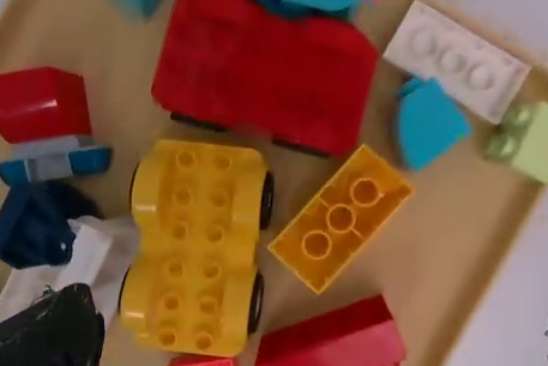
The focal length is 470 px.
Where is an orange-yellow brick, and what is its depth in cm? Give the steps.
Location: (341, 219)
Edges: (292, 272), (389, 165)
Size in pixels = sqrt((389 - 292)^2 + (272 - 165)^2) = 144 px
True size ≈ 6.6 cm
Distance from the camera = focal length * true size / size in pixels = 470 * 6.6 / 144 = 21.5 cm
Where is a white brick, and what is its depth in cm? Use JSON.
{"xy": [456, 61], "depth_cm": 22.7}
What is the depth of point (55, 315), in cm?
8.0
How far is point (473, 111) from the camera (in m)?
0.23
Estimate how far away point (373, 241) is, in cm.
23.6
